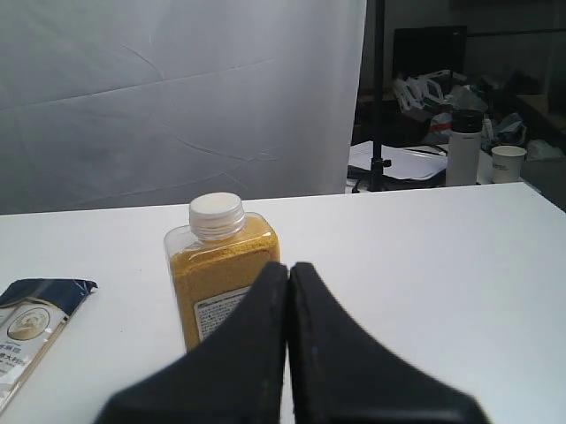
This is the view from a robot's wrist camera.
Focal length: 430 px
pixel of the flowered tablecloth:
flowered tablecloth not visible
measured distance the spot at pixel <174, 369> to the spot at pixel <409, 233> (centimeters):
54.6
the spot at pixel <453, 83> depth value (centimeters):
382.1
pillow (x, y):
not in this picture
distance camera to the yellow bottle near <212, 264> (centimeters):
31.9
